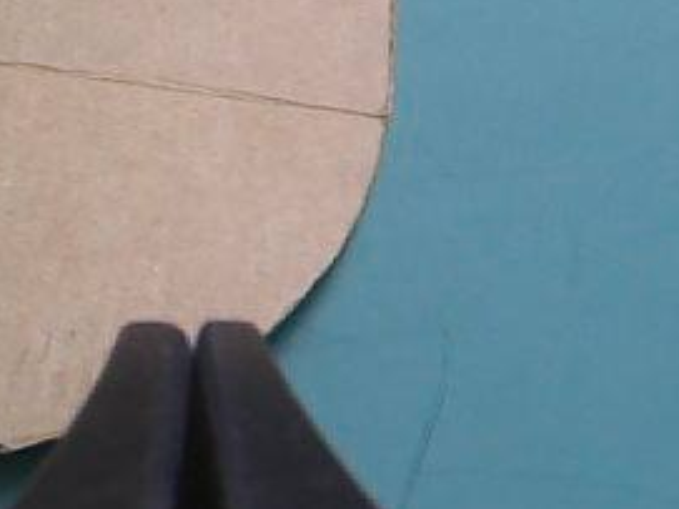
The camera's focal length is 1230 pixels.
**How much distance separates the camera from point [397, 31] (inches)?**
11.8 inches

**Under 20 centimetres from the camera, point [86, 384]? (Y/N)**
N

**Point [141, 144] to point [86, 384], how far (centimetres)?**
5.6 centimetres

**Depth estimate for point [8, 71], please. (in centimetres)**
27.4 centimetres

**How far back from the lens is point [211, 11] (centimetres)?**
29.0 centimetres

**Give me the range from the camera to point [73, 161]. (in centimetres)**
26.9 centimetres

